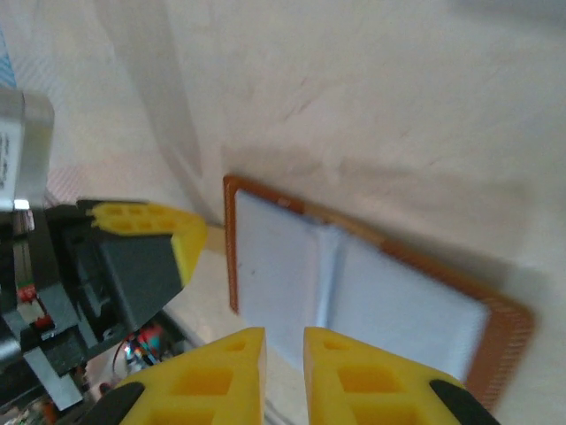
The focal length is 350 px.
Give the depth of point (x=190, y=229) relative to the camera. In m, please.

0.194 m

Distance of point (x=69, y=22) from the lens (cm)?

28.5 cm

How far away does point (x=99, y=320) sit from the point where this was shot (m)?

0.181 m

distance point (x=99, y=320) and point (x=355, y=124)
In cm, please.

16.0 cm

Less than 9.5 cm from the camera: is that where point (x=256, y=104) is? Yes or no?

no

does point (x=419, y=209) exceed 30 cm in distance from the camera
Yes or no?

no

